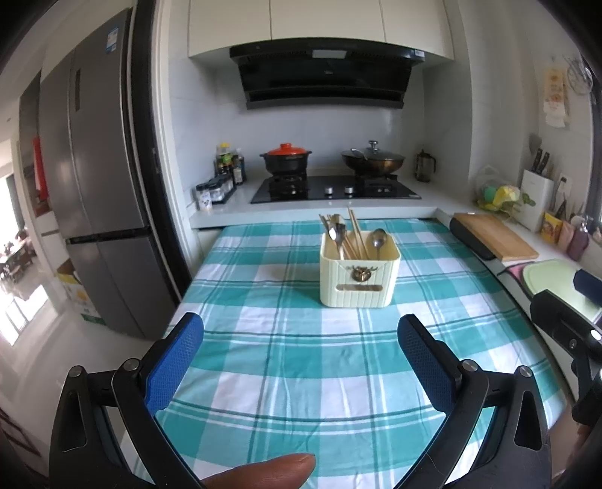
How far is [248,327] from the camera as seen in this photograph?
0.457 m

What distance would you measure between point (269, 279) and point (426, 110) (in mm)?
1366

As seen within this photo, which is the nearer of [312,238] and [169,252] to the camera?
[312,238]

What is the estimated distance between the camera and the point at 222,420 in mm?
276

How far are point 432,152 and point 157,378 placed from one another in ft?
4.911

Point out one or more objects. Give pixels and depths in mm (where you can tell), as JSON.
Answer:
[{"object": "teal checked tablecloth", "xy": [301, 357], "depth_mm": 389}, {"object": "wok", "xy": [372, 160], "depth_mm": 933}, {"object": "cream utensil holder", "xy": [359, 280], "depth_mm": 447}, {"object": "fridge", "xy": [98, 211]}, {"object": "red-lidded pot", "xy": [286, 160], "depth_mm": 999}]

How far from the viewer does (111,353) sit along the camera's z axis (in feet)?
3.568

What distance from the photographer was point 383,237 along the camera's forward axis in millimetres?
516

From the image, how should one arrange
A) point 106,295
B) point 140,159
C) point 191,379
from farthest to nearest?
point 106,295 > point 140,159 > point 191,379

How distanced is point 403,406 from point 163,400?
14.15 inches

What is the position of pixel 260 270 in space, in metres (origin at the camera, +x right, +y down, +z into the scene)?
(-0.107, 0.059, 0.635)

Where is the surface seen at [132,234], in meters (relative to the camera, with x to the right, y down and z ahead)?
(-0.749, -0.065, 0.848)

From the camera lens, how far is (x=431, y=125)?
1.076m

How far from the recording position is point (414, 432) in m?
0.233

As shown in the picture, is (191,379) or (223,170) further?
(223,170)

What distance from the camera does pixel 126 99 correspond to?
0.549 m

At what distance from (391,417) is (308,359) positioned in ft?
0.598

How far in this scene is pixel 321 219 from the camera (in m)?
0.544
